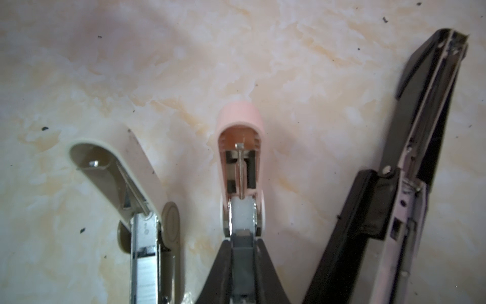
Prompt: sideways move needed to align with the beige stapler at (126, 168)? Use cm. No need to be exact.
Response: Something like 5 cm to the left.

